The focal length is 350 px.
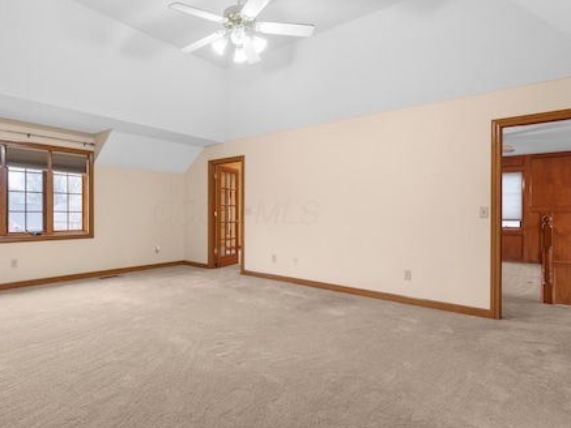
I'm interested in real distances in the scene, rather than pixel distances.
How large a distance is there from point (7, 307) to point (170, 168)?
12.0 feet

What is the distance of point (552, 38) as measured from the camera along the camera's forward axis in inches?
140

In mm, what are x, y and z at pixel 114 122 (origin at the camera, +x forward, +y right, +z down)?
(4550, -2372, -1270)

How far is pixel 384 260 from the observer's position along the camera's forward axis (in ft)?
15.2

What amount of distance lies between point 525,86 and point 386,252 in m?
2.20

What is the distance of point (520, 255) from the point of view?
877 centimetres

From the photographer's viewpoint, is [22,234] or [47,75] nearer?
[47,75]

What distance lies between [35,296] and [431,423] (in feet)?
14.4

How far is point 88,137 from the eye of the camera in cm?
527

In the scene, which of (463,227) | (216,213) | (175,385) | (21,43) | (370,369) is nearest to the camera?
(175,385)

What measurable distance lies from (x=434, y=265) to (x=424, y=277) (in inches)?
7.2

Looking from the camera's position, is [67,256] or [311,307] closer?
[311,307]

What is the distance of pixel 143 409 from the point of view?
186 cm

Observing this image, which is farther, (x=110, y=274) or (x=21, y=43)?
(x=110, y=274)

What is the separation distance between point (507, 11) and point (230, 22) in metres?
2.55

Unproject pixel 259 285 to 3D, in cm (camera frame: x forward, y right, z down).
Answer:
(522, -42, 105)

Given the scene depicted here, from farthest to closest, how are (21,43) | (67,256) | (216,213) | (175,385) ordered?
(216,213) → (67,256) → (21,43) → (175,385)

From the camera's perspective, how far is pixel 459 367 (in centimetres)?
271

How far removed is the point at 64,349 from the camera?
8.42 ft

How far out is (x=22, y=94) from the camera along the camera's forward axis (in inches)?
136

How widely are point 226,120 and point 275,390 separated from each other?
4.72 m

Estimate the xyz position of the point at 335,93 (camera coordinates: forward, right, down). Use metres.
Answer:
(4.77, 0.61, -1.59)

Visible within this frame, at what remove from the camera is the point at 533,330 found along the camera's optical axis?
144 inches
